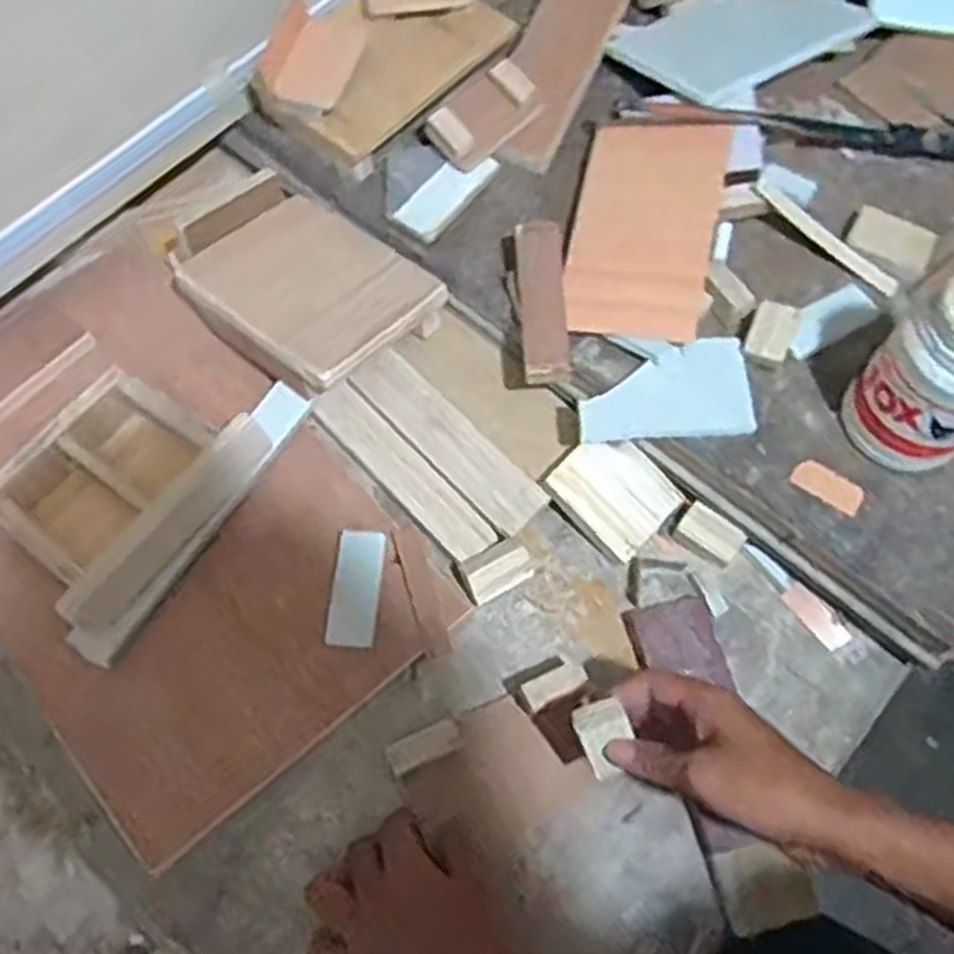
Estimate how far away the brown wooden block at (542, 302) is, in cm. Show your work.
Endpoints: (536, 220), (546, 384)
Physical span ~ 11.5 cm
Span in pixels = sqrt((546 - 536)**2 + (384 - 220)**2) = 164 px
Focal length ~ 880 px
Distance = focal length * physical span / span in pixels = 880 * 11.5 / 164 = 61.7 cm
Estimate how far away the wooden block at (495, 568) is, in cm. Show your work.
Endpoints: (463, 589), (530, 554)
Physical span ~ 5.2 cm
Span in pixels = sqrt((530 - 463)**2 + (589 - 554)**2) = 76 px
Distance = focal length * physical span / span in pixels = 880 * 5.2 / 76 = 60.2 cm
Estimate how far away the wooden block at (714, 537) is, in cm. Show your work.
Endpoints: (681, 515), (738, 553)
Physical span ~ 4.8 cm
Span in pixels = sqrt((738 - 681)**2 + (553 - 515)**2) = 69 px
Distance = focal length * physical span / span in pixels = 880 * 4.8 / 69 = 61.2 cm
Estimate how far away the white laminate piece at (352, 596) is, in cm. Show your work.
Endpoints: (364, 531), (347, 648)
Physical span ~ 8.0 cm
Span in pixels = sqrt((364 - 347)**2 + (648 - 531)**2) = 118 px
Distance = focal length * physical span / span in pixels = 880 * 8.0 / 118 = 59.7 cm
